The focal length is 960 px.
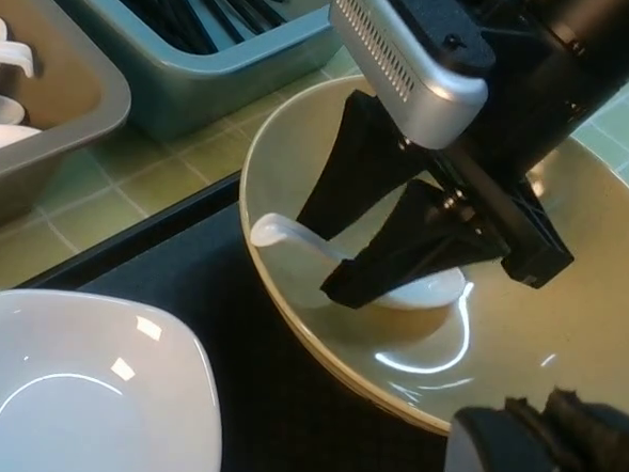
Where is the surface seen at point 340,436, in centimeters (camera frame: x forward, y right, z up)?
(47.1, 1.2, -9.6)

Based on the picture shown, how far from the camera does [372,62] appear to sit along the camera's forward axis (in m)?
0.344

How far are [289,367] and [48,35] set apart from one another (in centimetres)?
20.8

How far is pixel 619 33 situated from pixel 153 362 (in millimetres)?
236

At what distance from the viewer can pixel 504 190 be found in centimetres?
38.7

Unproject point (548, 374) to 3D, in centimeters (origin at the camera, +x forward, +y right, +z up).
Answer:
(49.6, 11.3, -6.8)

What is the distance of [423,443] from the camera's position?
0.485 m

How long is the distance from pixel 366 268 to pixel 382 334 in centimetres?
9.2

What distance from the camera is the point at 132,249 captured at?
0.503 m

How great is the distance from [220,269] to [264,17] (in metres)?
0.236

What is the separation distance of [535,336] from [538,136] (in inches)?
6.28

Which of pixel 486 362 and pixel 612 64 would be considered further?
pixel 486 362

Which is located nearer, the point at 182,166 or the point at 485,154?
the point at 485,154

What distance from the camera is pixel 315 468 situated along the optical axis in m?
0.456

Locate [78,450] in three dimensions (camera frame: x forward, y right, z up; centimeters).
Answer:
(41.4, -10.3, -9.4)

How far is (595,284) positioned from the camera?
0.516 metres

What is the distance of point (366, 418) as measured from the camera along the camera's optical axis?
1.584 ft

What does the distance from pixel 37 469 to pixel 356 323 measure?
182 millimetres

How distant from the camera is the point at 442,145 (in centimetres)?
35.0

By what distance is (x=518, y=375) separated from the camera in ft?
1.646

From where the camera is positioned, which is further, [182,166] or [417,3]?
[182,166]
